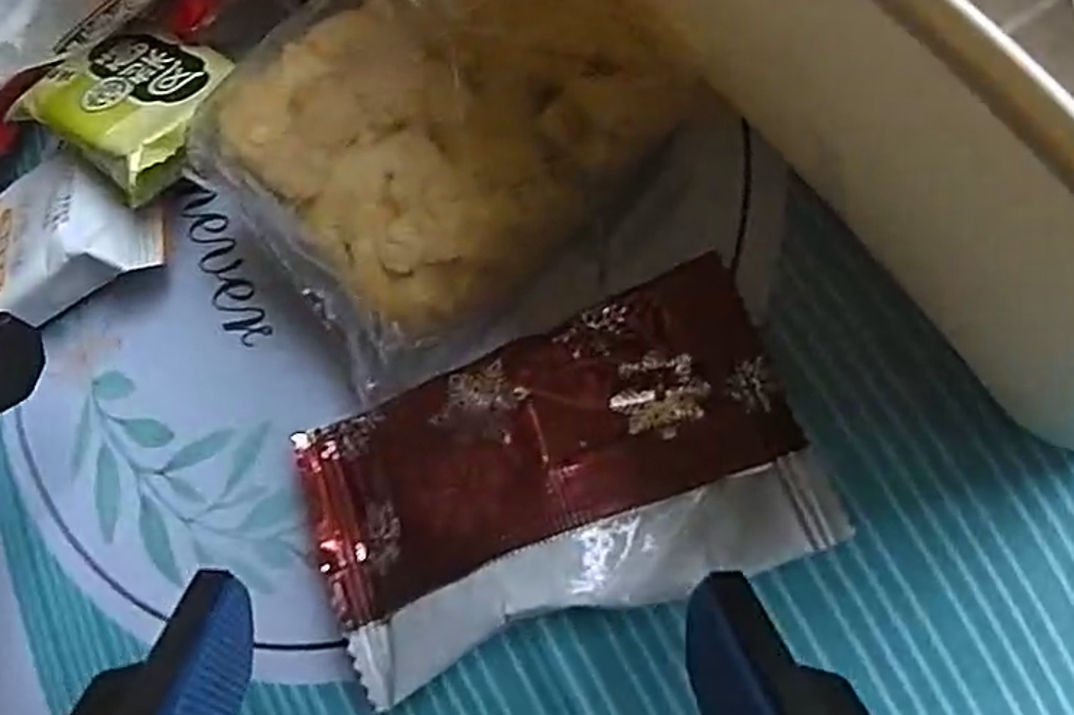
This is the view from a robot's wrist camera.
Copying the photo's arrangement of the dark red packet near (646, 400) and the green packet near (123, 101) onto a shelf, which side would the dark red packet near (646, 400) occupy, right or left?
Right.
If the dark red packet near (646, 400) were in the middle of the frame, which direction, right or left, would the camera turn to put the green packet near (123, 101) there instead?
Left.
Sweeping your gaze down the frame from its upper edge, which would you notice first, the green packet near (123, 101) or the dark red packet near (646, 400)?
The green packet.
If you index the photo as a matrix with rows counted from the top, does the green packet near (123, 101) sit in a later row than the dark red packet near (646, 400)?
No.
